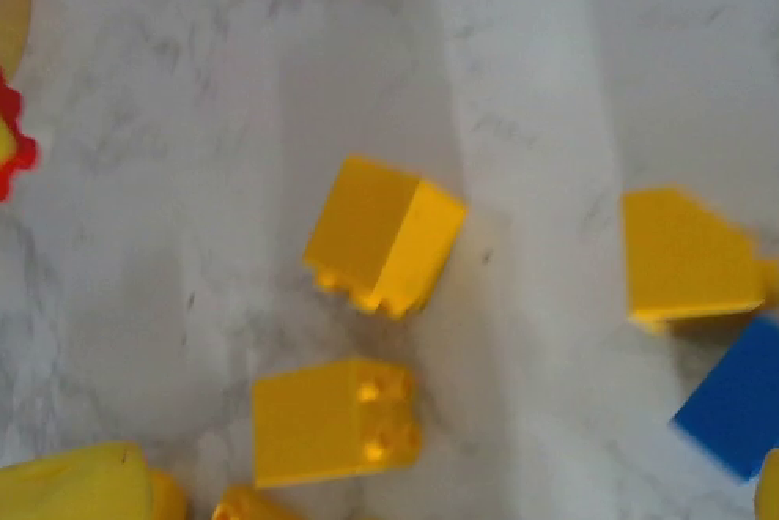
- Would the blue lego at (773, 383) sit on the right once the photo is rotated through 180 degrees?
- no
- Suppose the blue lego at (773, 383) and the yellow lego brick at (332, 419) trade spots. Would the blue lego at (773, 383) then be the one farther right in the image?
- no
